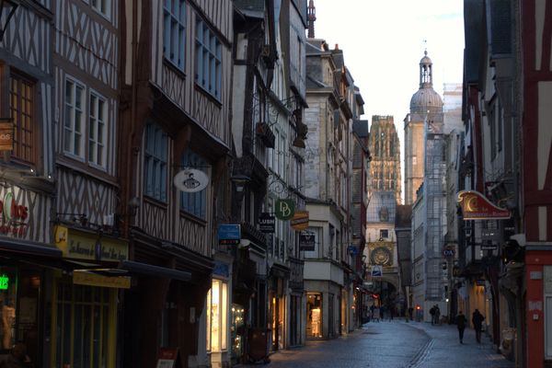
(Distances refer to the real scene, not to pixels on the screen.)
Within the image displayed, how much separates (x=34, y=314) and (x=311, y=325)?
37.9 m

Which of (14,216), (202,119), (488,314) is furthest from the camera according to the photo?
(488,314)

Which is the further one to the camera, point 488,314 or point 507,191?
point 488,314

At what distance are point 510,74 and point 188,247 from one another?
32.5ft

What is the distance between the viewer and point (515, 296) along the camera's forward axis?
30984mm

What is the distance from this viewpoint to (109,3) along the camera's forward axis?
21062 millimetres

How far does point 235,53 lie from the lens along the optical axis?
31.3 m

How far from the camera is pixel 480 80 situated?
41094 mm

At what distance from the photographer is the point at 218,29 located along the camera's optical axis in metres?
28.7

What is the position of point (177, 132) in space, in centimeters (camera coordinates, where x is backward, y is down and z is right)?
(-2536, -106, -202)

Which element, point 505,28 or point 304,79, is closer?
point 505,28

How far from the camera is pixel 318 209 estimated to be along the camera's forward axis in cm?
5403

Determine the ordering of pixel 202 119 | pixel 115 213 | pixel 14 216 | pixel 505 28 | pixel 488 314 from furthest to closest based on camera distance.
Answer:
1. pixel 488 314
2. pixel 505 28
3. pixel 202 119
4. pixel 115 213
5. pixel 14 216

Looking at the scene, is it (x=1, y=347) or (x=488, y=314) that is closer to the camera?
(x=1, y=347)

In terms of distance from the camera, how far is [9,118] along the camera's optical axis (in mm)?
14938

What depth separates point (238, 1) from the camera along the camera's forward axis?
112 feet

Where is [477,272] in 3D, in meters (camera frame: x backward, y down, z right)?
(-50.97, 3.65, 8.26)

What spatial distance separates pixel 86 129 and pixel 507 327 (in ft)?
71.3

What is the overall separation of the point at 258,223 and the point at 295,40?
12.4m

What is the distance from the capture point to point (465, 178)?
187 ft

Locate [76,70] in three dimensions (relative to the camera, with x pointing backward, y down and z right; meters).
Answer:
(-19.27, -1.76, -3.09)

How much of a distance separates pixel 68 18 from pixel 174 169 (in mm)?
6672

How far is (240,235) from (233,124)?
3071 mm
